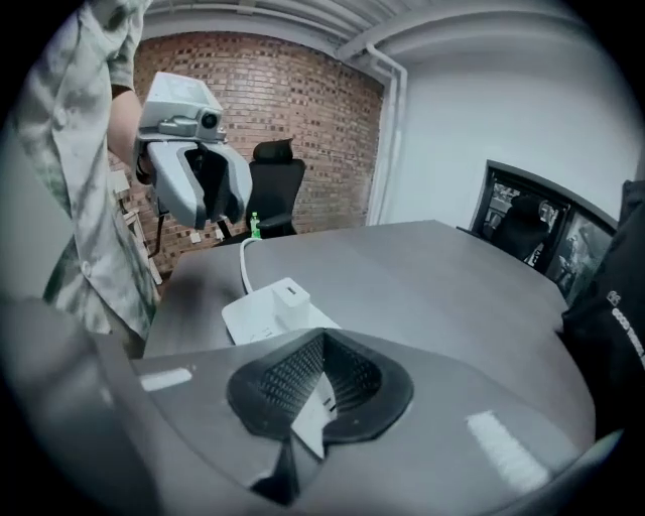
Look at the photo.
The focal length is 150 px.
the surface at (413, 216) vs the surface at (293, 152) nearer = surface at (293, 152)
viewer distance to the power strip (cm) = 13.0
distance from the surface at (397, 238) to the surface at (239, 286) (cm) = 41.4
